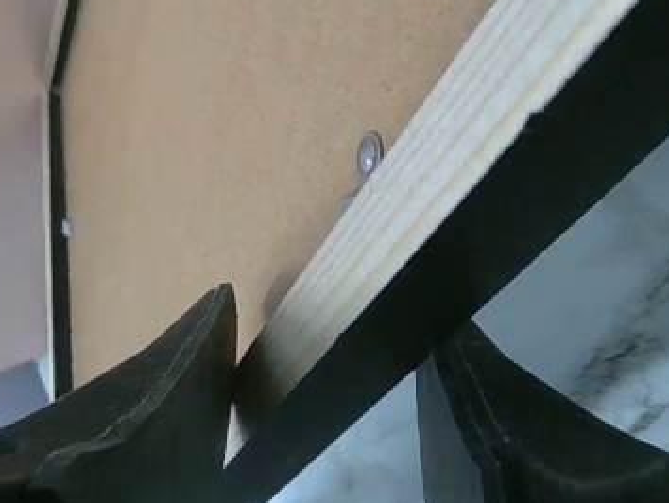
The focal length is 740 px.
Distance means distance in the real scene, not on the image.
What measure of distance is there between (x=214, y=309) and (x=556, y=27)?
0.079 m

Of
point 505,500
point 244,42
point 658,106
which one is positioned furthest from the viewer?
point 244,42

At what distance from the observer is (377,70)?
13.7 cm

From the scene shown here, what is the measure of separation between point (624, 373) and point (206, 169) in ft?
0.479

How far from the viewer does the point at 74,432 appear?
0.083 meters

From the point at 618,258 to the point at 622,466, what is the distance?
17.5 centimetres

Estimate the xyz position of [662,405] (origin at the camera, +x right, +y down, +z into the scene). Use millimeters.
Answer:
(102, 48, 227)

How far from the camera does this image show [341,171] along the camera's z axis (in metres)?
0.147

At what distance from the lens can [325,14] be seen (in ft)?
0.510

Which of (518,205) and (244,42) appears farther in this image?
(244,42)

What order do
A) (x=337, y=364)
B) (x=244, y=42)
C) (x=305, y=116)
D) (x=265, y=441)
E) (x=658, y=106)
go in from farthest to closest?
1. (x=244, y=42)
2. (x=305, y=116)
3. (x=265, y=441)
4. (x=337, y=364)
5. (x=658, y=106)

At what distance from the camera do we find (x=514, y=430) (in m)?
0.080

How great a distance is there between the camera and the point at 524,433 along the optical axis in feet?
0.261

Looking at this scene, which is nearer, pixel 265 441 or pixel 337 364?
pixel 337 364

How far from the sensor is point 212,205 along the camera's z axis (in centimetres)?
21.3

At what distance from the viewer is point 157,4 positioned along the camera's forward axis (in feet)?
0.908

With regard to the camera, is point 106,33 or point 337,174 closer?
point 337,174

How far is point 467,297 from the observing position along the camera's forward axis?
106 millimetres

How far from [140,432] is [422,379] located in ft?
0.175

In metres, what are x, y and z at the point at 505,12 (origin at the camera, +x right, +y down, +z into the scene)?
(0.020, -0.028, 0.084)

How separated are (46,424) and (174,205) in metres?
0.167

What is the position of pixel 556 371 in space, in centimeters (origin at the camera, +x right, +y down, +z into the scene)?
(7.7, 4.1, 25.4)

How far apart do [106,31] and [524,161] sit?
326 mm
